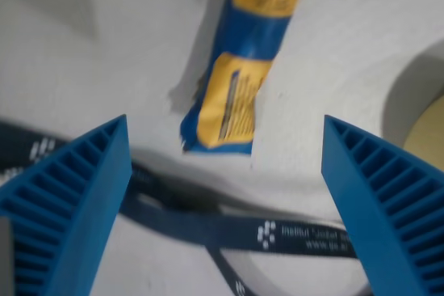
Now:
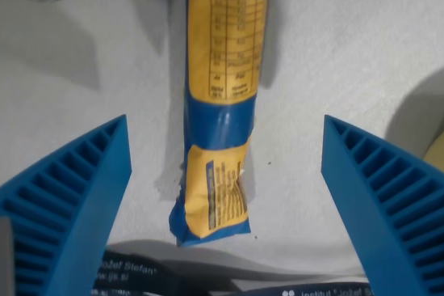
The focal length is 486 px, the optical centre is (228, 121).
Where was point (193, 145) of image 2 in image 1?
[223, 53]
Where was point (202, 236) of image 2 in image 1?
[210, 145]
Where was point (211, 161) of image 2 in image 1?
[239, 69]
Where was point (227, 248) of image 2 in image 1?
[222, 172]
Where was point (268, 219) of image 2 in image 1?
[266, 150]
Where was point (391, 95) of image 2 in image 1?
[404, 51]
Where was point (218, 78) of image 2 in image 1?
out of view
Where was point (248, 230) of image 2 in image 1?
[249, 153]
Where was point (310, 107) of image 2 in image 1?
[330, 48]
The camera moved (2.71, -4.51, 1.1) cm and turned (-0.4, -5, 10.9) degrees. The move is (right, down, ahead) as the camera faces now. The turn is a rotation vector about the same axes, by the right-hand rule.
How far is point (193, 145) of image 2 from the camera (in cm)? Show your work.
Match in image 1: (223, 53)
Lens distortion: small
Corrected for the turn = (223, 53) rotated by (0.4, 5, -10.9) degrees = (252, 48)
Shift in y = 48 - 145 = -97 px
Pixels from centre = 48 - 121 = -73 px
Depth = (focal length * move down - pixels from centre * move ahead) / shift = (486 * (-4.51) - (-73) * 1.1) / (-97) = (-2191.86 - (-80.3)) / (-97) = -2111.56 / (-97) = 21.8 cm
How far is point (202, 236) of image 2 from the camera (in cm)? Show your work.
Match in image 1: (210, 145)
Lens distortion: small
Corrected for the turn = (210, 145) rotated by (0.4, 5, -10.9) degrees = (257, 141)
Shift in y = 141 - 236 = -95 px
Pixels from centre = 141 - 121 = 20 px
Depth = (focal length * move down - pixels from centre * move ahead) / shift = (486 * (-4.51) - 20 * 1.1) / (-95) = (-2191.86 - 22) / (-95) = -2213.86 / (-95) = 23.3 cm
